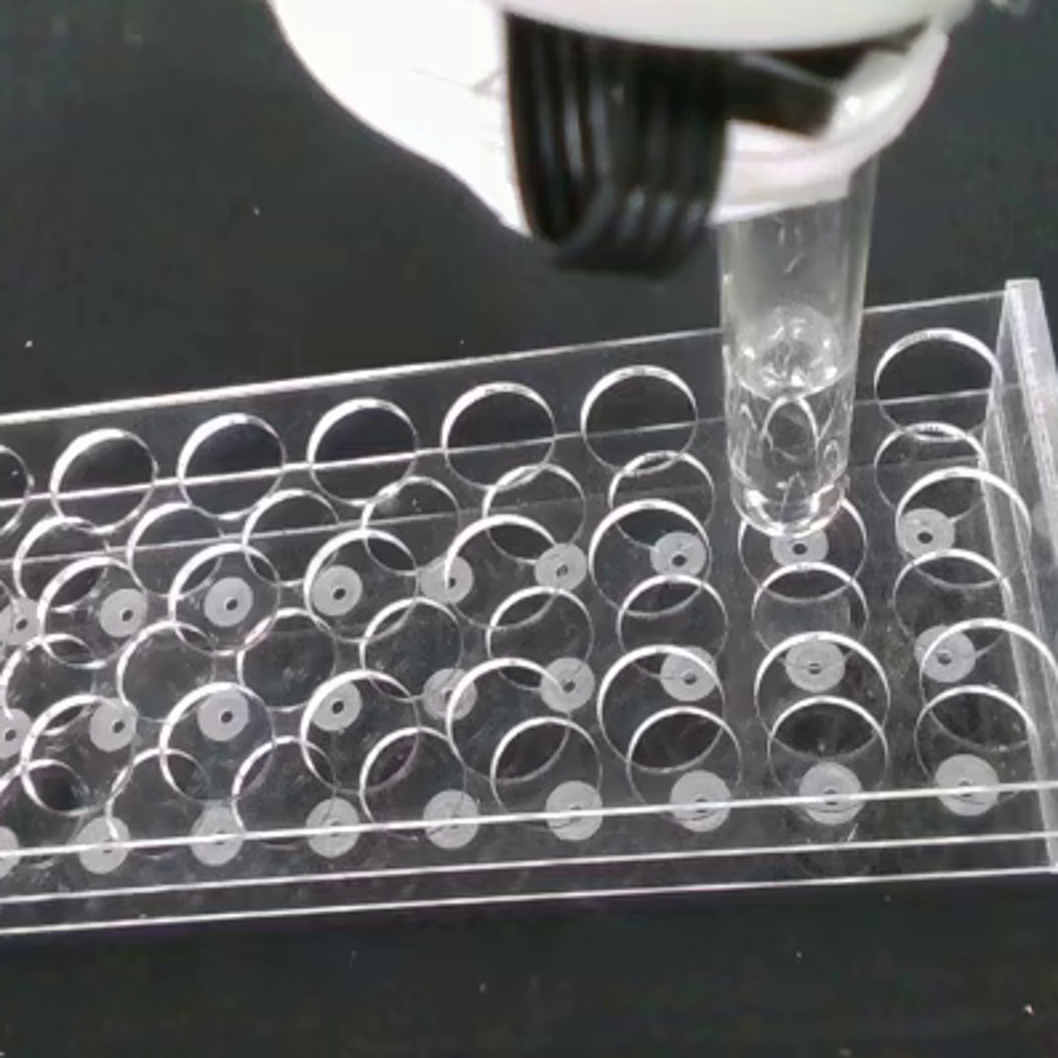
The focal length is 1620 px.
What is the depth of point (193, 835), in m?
0.323
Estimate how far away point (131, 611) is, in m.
0.347
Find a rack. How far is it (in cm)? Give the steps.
Position in the image: (377, 659)
Endpoints: (304, 379), (370, 906)
Span in pixels = sqrt((370 - 304)^2 + (906 - 379)^2) = 531 px
Actual span ≈ 11.2 cm
Depth = focal length * actual span / span in pixels = 1620 * 11.2 / 531 = 34.2 cm
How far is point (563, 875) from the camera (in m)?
0.305
